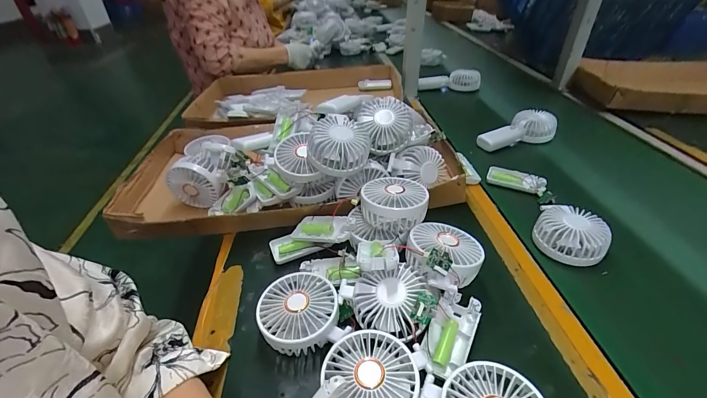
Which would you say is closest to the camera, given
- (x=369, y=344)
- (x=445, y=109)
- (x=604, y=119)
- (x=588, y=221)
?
(x=369, y=344)

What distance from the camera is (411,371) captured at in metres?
0.297

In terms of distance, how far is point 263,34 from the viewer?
118.3 centimetres

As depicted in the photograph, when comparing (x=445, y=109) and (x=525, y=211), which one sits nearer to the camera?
(x=525, y=211)

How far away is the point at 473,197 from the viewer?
0.552 metres

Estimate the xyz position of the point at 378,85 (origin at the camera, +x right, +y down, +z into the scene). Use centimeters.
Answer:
(7.5, -33.8, 98.5)

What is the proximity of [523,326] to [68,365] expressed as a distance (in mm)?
393

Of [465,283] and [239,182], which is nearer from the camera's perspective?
[465,283]

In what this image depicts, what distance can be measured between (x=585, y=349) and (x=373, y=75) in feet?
2.742

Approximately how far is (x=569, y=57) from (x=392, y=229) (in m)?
0.889

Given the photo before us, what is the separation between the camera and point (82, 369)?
0.619 ft

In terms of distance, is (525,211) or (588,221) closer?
(588,221)

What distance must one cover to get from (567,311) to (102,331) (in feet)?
1.521

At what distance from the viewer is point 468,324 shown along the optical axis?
365 millimetres

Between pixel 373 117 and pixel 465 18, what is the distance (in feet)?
7.590

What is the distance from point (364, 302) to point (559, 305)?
233 mm

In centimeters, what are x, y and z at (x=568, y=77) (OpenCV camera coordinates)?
(64.0, -36.2, 98.2)

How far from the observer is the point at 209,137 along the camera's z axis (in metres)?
0.697

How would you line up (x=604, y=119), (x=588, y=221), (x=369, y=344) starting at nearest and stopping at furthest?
(x=369, y=344) < (x=588, y=221) < (x=604, y=119)

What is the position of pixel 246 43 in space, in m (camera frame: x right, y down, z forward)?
(-0.376, -0.543, 1.154)

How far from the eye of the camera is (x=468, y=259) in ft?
1.208

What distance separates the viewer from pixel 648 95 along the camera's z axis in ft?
2.683

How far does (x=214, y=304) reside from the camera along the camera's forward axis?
416 millimetres
